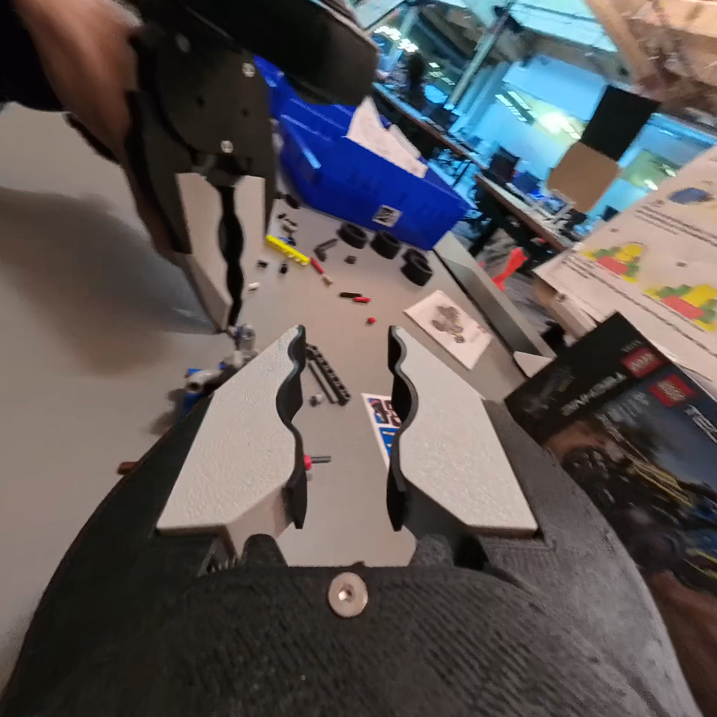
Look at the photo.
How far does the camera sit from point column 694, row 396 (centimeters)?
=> 25.2 cm
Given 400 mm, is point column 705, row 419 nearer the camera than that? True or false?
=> True
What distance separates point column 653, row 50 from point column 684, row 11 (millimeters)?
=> 604 mm
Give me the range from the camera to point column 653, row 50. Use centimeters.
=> 499.7 cm
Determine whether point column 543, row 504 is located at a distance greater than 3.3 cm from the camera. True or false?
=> True
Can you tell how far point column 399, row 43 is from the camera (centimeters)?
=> 465.1 cm
